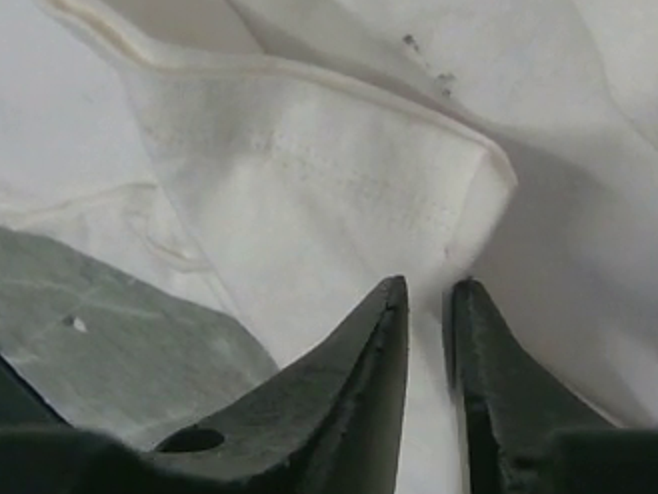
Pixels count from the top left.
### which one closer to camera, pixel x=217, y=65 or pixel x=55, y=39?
pixel x=217, y=65

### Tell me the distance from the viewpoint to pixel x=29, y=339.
346 millimetres

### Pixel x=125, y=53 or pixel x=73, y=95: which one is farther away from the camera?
pixel x=73, y=95

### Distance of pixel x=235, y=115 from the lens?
166 millimetres

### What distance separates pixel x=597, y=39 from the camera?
129 millimetres

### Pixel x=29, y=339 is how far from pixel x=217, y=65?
222 millimetres

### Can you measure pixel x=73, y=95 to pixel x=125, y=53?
77 millimetres

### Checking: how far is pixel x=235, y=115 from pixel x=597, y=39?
75 millimetres

